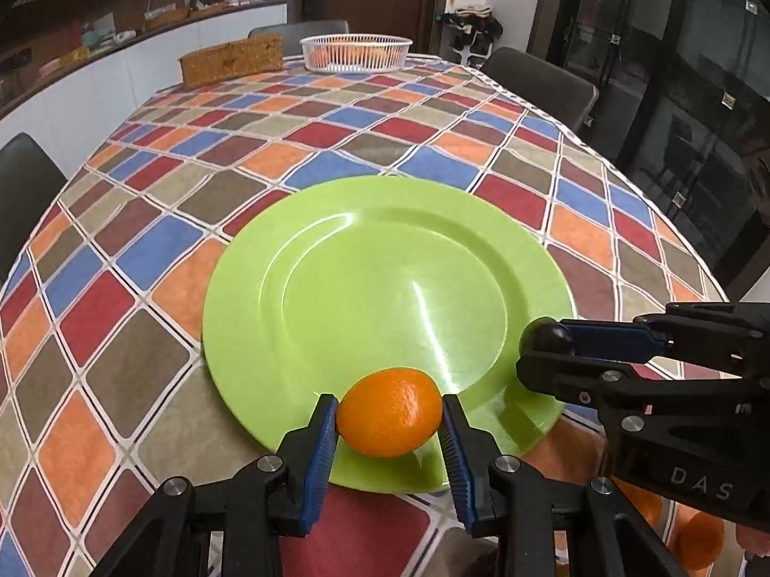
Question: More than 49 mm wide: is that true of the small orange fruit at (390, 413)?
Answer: No

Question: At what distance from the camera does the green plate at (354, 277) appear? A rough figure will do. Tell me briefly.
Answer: It's roughly 196 mm from the lens.

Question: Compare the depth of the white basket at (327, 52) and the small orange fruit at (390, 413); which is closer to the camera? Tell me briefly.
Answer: Closer: the small orange fruit

